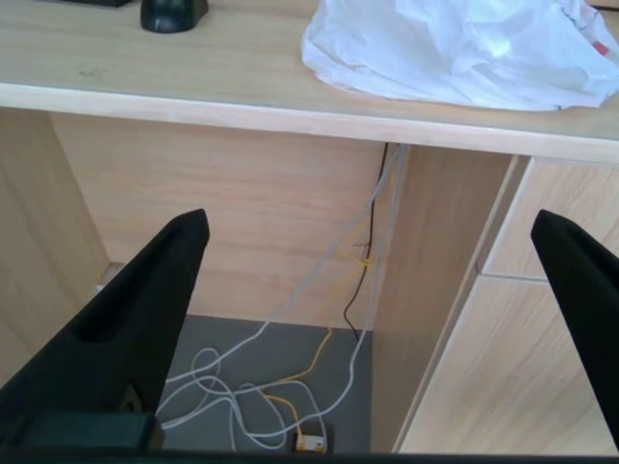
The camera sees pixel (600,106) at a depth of twenty-nine centimetres.
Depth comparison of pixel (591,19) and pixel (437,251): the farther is pixel (437,251).
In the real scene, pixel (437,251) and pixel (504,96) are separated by twenty-five centimetres, point to point.
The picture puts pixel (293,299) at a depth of one hundred six centimetres.
